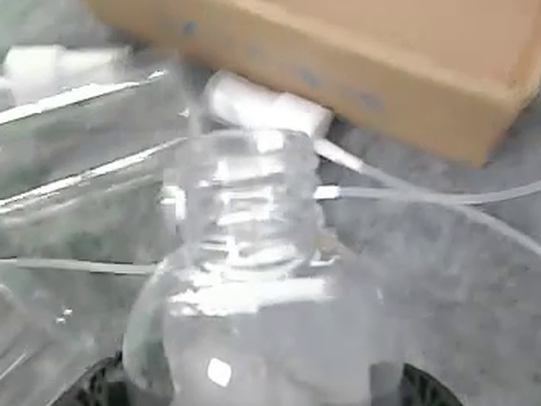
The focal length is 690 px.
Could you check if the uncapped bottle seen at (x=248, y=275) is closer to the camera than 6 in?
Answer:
Yes
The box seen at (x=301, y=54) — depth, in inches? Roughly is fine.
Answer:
About 9 in
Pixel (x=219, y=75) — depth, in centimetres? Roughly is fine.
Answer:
About 25 cm
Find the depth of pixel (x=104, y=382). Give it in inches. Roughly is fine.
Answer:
About 5 in
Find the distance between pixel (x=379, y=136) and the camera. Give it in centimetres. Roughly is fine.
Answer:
About 25 cm
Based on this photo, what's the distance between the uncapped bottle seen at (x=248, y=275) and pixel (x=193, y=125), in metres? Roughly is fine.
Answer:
About 0.16 m
